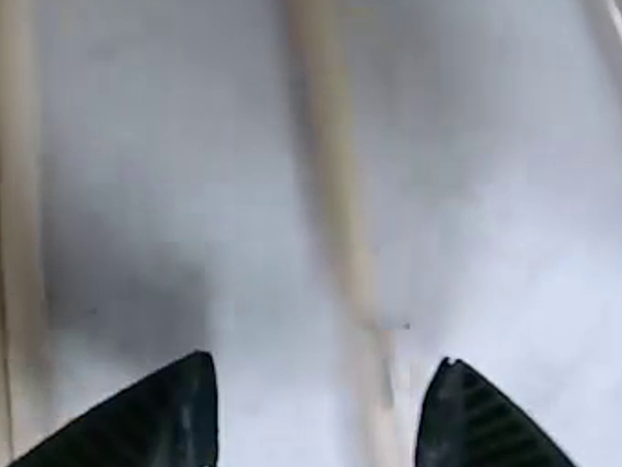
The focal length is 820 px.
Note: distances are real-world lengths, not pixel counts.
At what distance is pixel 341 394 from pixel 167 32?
7.3cm

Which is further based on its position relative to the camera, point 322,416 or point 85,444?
point 322,416

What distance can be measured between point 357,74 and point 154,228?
4.2 cm

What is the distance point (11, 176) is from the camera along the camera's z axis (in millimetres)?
125

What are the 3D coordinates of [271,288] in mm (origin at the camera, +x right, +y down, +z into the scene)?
(-7, 10, 145)

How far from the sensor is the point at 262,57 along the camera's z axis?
0.434ft

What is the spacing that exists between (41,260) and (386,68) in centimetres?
6.5

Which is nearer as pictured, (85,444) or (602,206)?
(85,444)

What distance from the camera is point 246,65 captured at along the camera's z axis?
132 millimetres

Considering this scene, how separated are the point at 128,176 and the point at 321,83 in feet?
0.115

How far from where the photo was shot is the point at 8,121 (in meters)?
0.123

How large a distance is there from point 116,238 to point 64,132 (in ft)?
0.064

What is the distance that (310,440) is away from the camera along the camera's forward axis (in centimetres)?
15.7

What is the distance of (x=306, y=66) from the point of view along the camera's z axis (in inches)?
5.29

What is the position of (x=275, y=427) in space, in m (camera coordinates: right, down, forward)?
(-0.007, 0.036, 0.154)

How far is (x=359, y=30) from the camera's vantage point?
0.134 m

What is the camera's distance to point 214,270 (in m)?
0.141

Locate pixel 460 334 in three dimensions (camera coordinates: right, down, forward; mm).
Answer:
(28, 19, 157)

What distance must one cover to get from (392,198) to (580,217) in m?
0.037

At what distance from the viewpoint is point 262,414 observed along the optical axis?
0.152 metres
